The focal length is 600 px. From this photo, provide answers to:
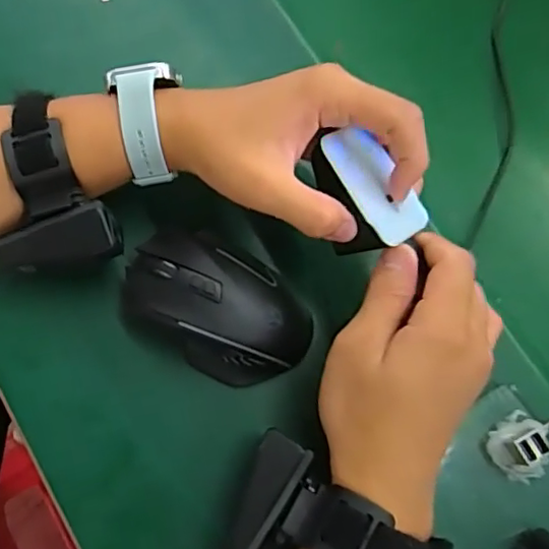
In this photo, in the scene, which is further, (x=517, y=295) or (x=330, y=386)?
(x=517, y=295)

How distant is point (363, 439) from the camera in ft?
0.991

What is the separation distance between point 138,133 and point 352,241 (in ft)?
0.428

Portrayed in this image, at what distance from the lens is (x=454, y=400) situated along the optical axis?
0.300 m

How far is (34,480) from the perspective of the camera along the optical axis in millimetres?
773

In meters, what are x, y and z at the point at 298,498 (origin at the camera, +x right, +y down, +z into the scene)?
(0.011, 0.120, 0.318)

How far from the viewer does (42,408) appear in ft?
1.141

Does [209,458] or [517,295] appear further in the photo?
[517,295]

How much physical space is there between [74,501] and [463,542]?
0.756 feet

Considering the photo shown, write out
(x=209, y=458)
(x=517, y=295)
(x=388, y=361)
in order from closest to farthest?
(x=388, y=361)
(x=209, y=458)
(x=517, y=295)

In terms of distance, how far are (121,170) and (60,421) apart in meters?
0.158

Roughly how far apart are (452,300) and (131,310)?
0.176 metres

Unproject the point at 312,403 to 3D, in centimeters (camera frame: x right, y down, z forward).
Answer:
(2.1, 7.7, 36.0)

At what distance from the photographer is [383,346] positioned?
1.016ft

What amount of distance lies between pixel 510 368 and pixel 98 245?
0.872 feet

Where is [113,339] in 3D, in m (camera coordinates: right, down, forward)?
(-0.102, 0.041, 0.361)

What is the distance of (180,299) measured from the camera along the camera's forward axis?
0.343 m

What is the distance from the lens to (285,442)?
0.327 m

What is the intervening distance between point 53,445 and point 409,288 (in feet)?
0.741

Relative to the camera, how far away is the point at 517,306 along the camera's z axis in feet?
1.385

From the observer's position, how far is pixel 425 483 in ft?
0.988

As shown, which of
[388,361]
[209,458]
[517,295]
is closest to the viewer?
[388,361]

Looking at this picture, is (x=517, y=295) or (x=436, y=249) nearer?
(x=436, y=249)
